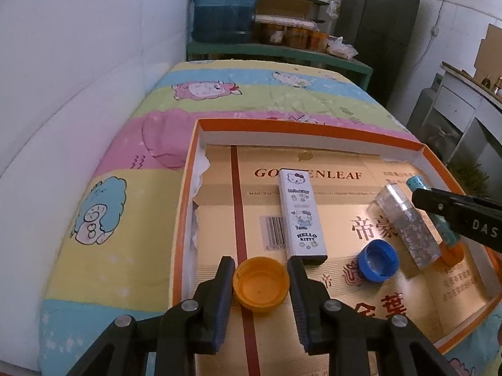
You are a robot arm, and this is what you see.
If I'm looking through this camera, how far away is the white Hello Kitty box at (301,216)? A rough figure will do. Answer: 15 cm
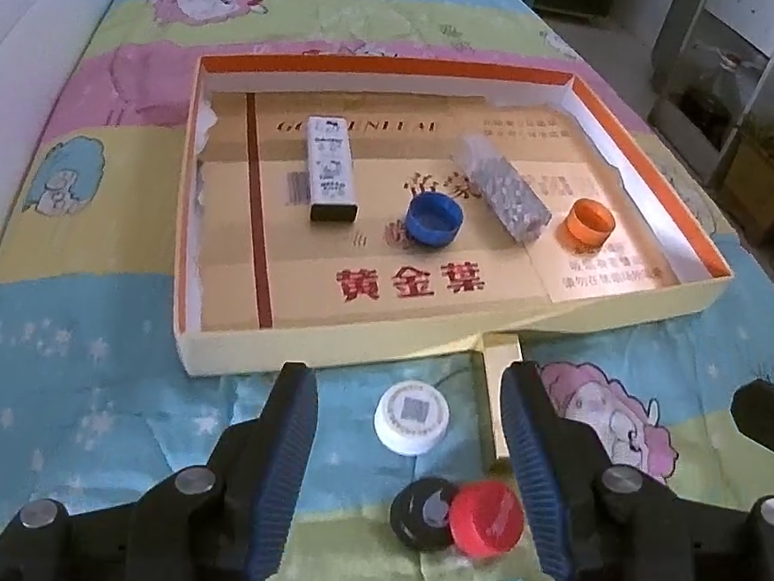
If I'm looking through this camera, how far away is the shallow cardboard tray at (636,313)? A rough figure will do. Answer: 27 cm
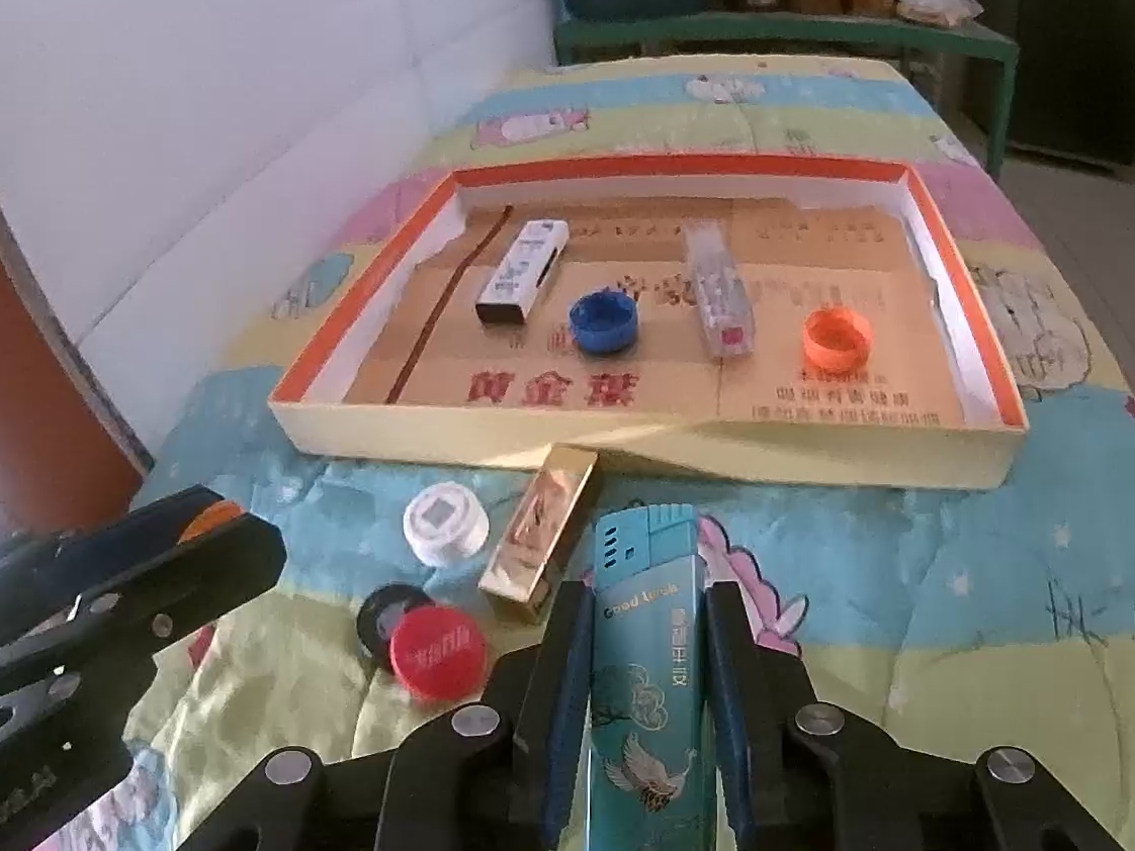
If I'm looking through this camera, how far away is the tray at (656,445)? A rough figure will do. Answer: 21 cm
